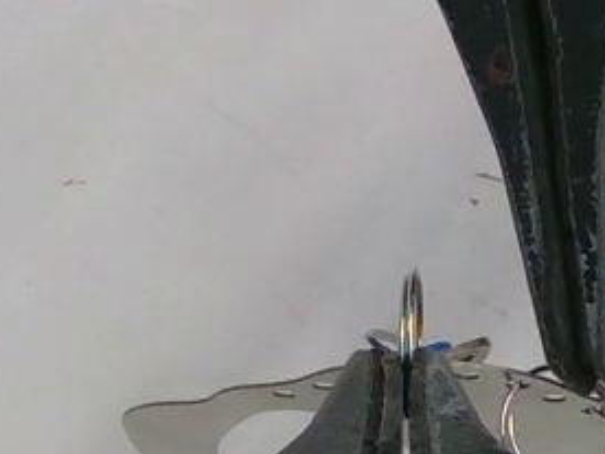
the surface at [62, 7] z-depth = 502 mm.
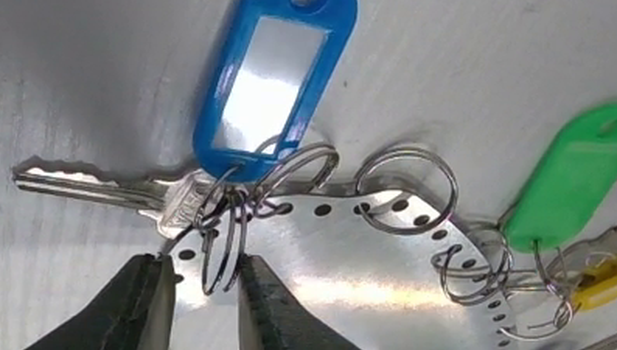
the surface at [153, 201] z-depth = 136 mm.
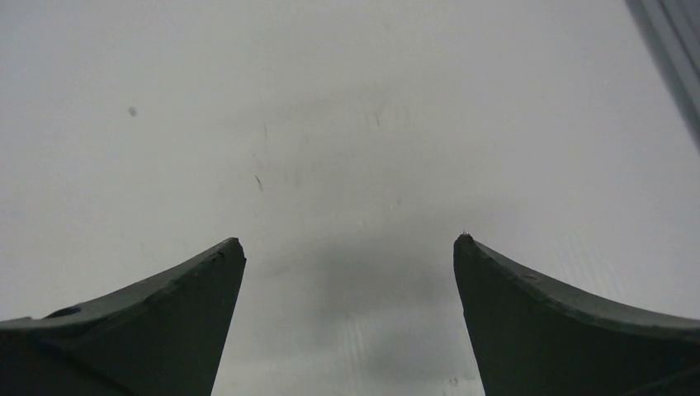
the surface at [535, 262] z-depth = 221 mm.
